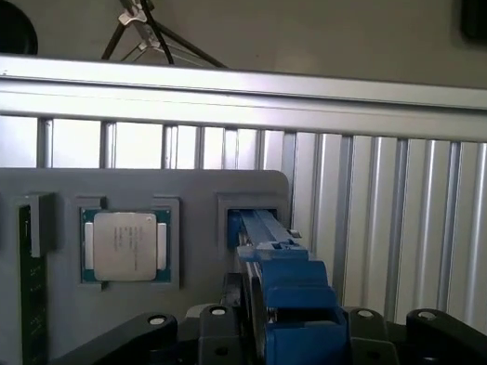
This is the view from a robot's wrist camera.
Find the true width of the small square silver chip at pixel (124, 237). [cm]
3.7
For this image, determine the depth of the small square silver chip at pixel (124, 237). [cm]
22.0
